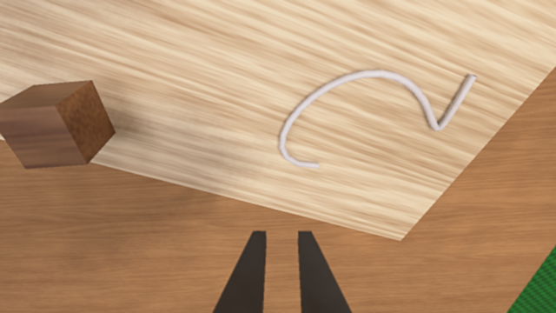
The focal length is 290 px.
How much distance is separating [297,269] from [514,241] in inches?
7.07

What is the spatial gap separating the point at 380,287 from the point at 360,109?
0.188 meters

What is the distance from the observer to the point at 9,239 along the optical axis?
0.234 meters

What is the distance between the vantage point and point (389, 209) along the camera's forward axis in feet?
0.719

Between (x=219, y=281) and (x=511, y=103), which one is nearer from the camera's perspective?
(x=511, y=103)

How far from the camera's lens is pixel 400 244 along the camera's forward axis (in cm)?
24.2

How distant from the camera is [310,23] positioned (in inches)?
5.76

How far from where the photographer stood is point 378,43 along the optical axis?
0.152m

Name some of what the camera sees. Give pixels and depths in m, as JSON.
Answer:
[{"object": "block", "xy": [56, 124], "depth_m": 0.140}]

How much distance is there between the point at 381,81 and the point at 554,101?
104 millimetres

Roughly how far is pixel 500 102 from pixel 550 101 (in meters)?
0.029

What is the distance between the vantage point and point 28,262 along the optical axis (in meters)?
0.251

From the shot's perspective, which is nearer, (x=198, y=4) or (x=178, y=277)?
(x=198, y=4)

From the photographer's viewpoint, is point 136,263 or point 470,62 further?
point 136,263

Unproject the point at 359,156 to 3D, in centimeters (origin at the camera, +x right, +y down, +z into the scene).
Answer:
(5.3, 0.0, 19.2)

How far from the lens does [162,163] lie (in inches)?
7.63

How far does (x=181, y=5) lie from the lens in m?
0.141

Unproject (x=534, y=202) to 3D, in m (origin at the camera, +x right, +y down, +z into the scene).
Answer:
(0.188, 0.033, 0.216)
